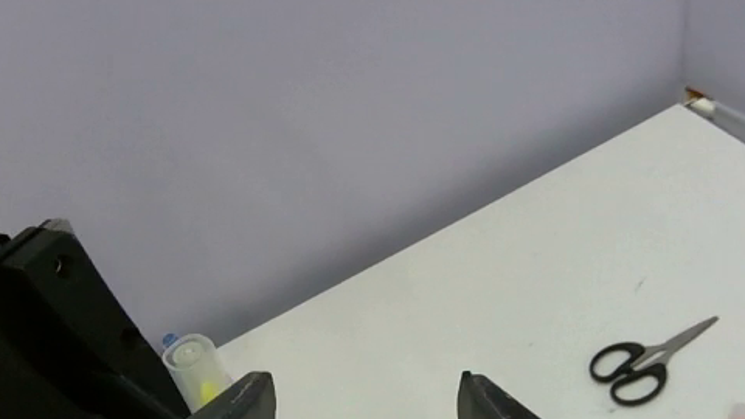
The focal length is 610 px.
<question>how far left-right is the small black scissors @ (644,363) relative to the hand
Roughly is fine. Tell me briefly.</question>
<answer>0.24 meters right, more or less.</answer>
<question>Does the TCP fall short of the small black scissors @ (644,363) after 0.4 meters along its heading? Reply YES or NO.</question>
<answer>NO.</answer>
